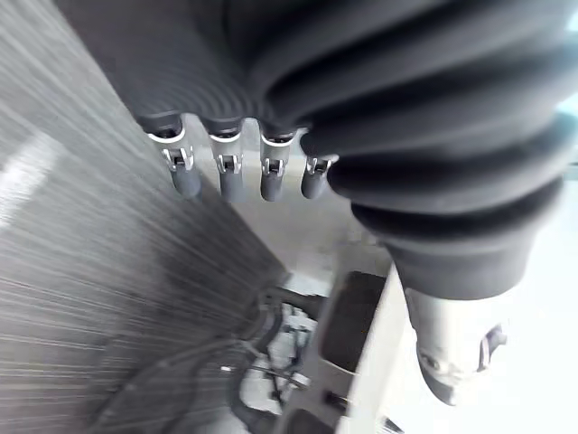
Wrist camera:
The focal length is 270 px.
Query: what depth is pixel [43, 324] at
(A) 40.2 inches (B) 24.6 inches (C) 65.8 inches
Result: (B) 24.6 inches
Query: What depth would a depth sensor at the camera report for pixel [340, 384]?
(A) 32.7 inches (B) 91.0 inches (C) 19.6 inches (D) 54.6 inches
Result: (C) 19.6 inches
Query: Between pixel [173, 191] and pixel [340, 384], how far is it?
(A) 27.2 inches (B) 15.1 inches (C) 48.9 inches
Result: (A) 27.2 inches
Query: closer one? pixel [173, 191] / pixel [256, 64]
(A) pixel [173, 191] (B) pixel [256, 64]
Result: (B) pixel [256, 64]
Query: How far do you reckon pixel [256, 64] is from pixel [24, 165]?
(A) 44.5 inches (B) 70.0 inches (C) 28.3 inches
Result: (C) 28.3 inches
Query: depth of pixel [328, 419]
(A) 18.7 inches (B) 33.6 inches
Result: (A) 18.7 inches
